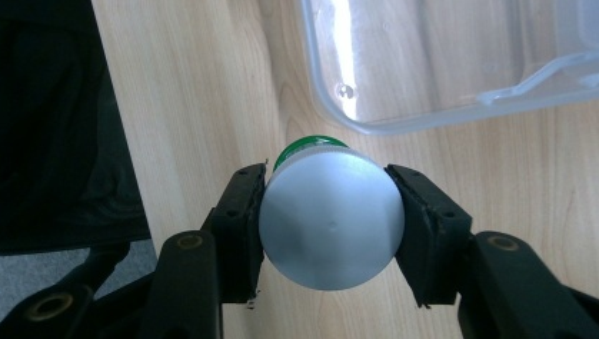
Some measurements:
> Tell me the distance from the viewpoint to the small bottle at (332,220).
approximately 3.3 in
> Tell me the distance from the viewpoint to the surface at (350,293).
approximately 10.5 in
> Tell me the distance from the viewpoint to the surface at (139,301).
approximately 2.6 in
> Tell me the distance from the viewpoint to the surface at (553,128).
approximately 10.1 in
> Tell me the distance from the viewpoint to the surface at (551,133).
approximately 10.1 in
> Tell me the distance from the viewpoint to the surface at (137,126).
approximately 9.8 in
